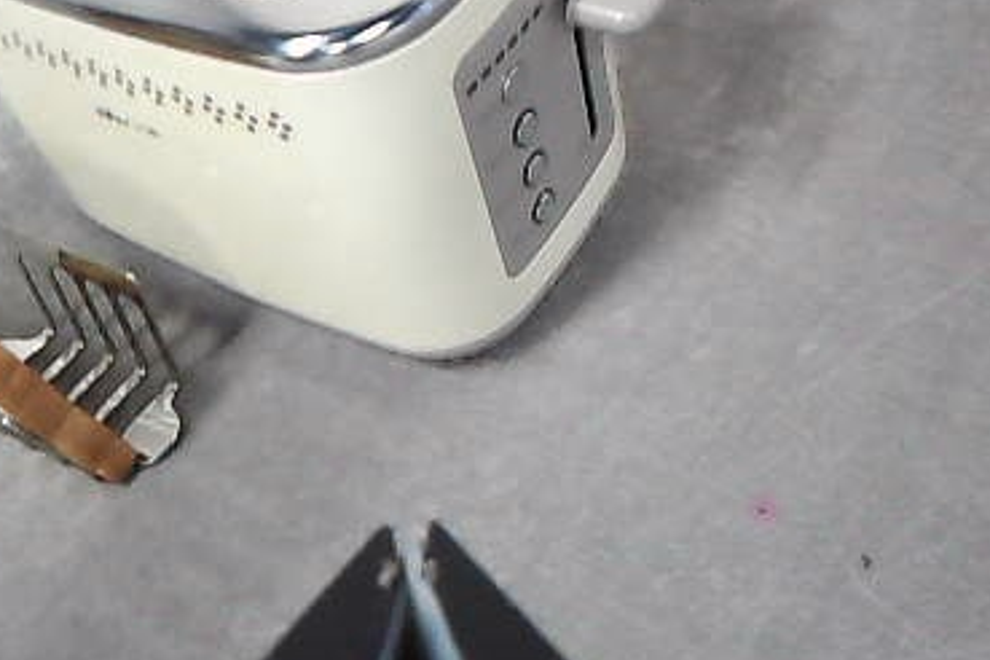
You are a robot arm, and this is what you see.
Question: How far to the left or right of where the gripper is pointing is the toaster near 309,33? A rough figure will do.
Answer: Looks like 0.03 m left.

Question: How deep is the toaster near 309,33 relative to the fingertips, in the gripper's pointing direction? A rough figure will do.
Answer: Looks like 0.25 m.

